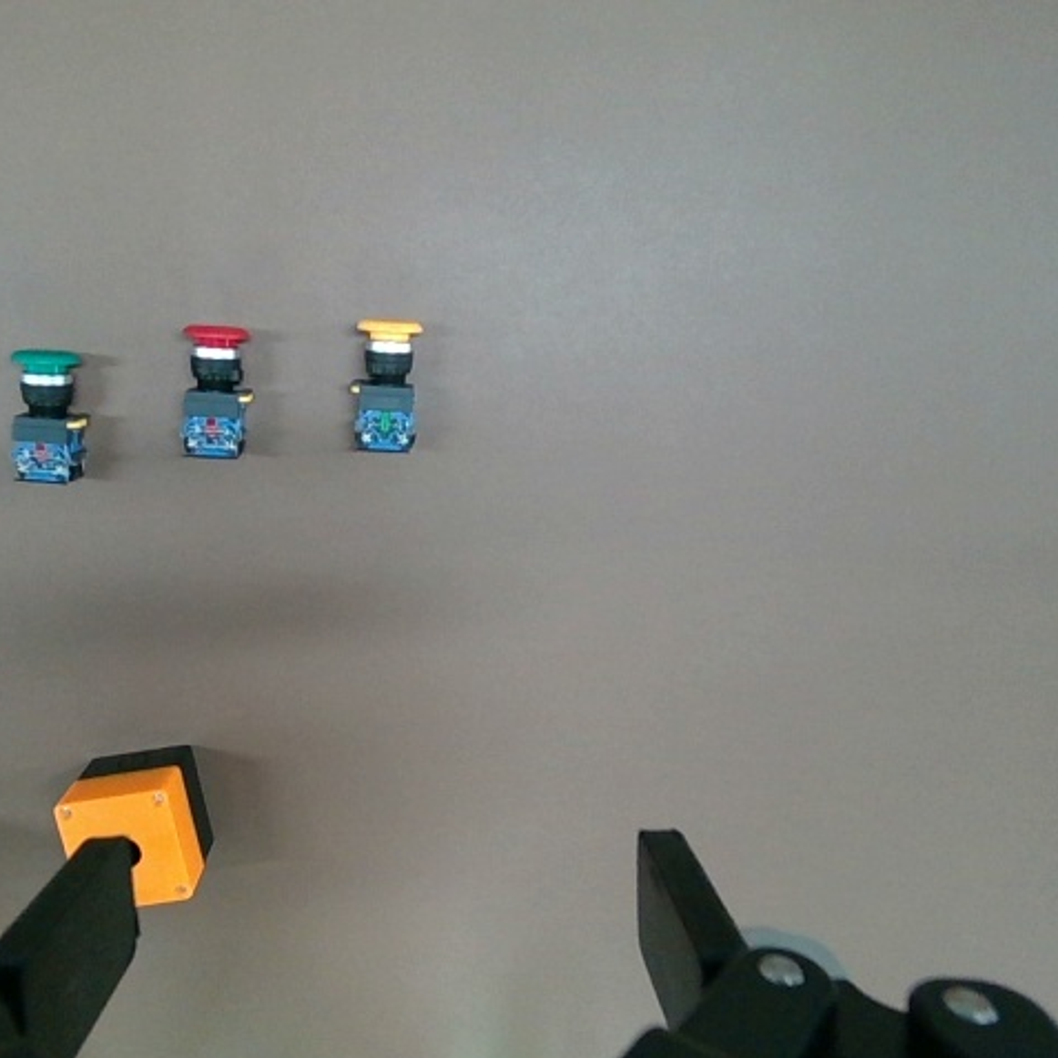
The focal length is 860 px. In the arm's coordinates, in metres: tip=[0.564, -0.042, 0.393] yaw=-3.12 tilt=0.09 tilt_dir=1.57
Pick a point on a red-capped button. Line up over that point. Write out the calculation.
Red-capped button: pixel (202, 333)
Going straight down, the gripper lands at: (420, 504)
Gap right in the image ≈ -0.124 m
Gap up in the image ≈ 0.109 m
Image right, in the arm's axes = (cos(yaw), sin(yaw)) = (cos(-3.12), sin(-3.12)) = (-1.000, -0.022)
Image up, in the arm's axes = (-sin(yaw), cos(yaw)) = (0.022, -1.000)
Move = gap right × image right + gap up × image up = -0.124 × (-1.000, -0.022) + 0.109 × (0.022, -1.000) = (0.126, -0.106) m
Goal = tip + move = (0.564, -0.042) + (0.126, -0.106) = (0.690, -0.148) m
Distance to move = √(0.126² + (-0.106)²) = 0.165 m
Lined up before moving (within 0.02 m)? 0.165 ≥ 0.02, so no
